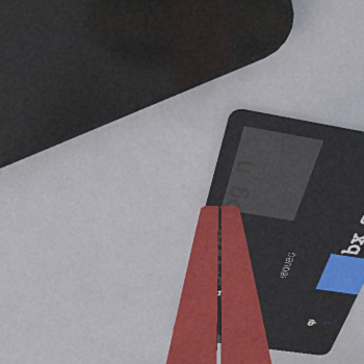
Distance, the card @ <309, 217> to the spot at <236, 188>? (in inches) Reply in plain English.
Roughly 0.9 inches.
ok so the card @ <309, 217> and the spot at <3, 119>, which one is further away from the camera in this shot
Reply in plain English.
The more distant is the card @ <309, 217>.
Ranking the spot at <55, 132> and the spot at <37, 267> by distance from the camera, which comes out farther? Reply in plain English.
The spot at <37, 267> is further.
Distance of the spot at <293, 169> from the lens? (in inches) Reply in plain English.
About 6.0 inches from the camera.
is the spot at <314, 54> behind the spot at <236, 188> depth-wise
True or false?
false
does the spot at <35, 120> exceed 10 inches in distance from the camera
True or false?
false
